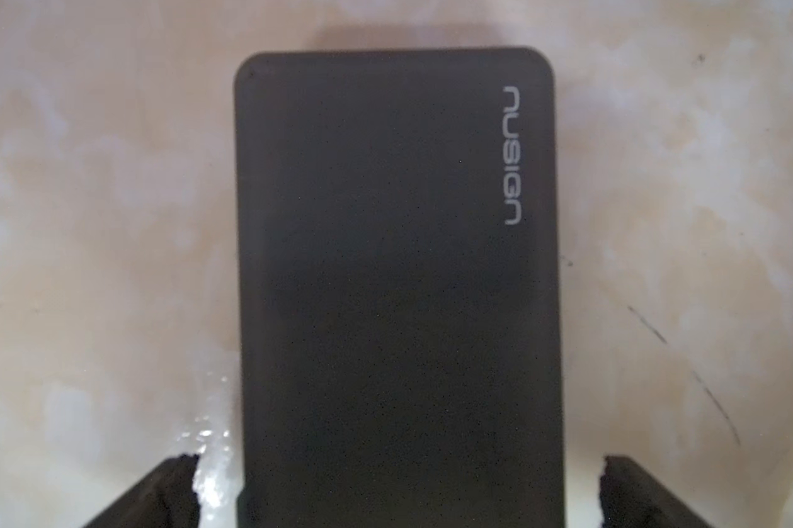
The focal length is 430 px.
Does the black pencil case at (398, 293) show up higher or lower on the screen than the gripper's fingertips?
The black pencil case at (398, 293) is higher in the camera image.
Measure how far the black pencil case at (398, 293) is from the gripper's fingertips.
Straight-line range from the fingertips to the black pencil case at (398, 293): 40 mm.
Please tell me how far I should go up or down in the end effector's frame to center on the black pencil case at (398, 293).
The gripper's vertical error to the black pencil case at (398, 293), expressed in its own frame, is 38 mm up.
